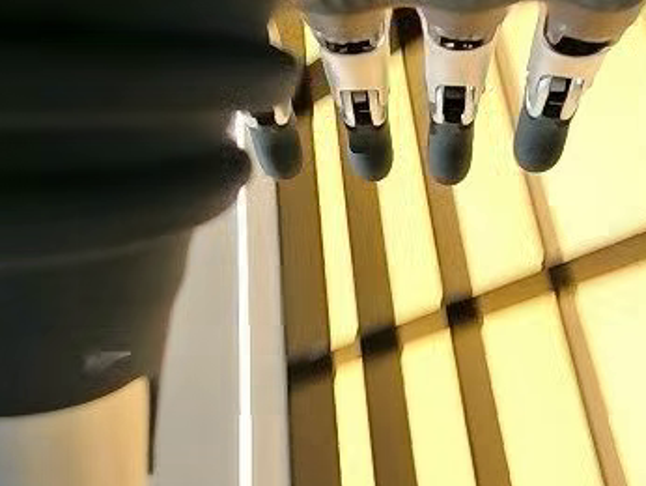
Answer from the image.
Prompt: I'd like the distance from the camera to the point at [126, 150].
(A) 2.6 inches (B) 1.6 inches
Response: (A)

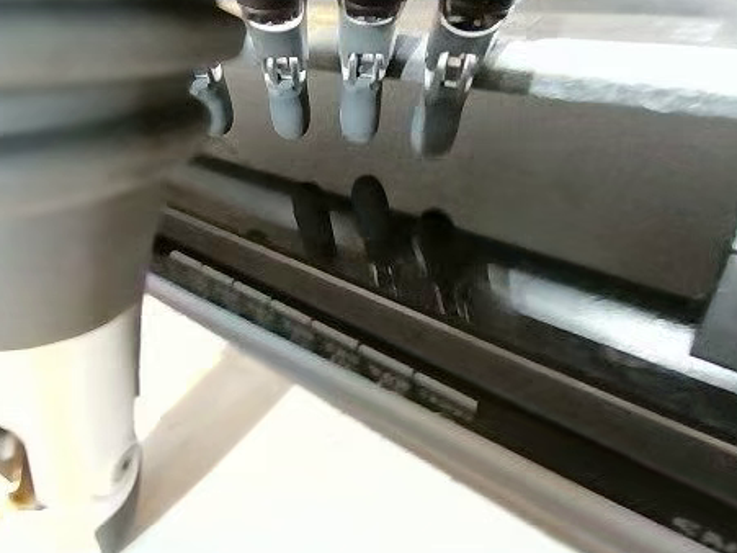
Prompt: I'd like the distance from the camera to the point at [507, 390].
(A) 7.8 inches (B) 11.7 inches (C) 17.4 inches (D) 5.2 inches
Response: (D)

